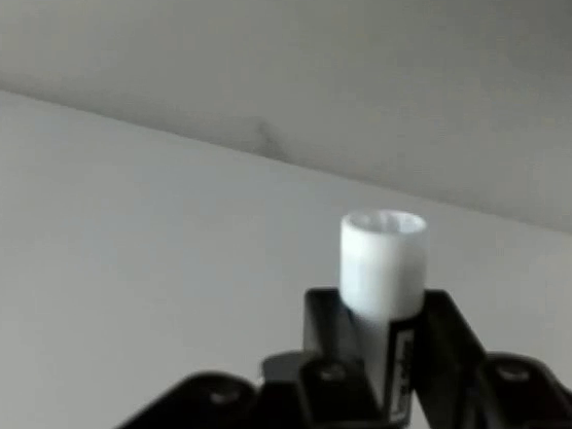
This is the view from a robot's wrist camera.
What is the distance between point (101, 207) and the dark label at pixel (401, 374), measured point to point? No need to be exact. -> About 252 mm.
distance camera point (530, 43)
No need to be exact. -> About 490 mm.
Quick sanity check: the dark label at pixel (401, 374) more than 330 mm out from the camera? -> No.
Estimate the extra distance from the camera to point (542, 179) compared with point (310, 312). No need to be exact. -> About 373 mm.
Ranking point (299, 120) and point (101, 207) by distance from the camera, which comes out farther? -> Point (299, 120).
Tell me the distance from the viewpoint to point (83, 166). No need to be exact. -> About 399 mm.
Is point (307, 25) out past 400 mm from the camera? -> Yes.
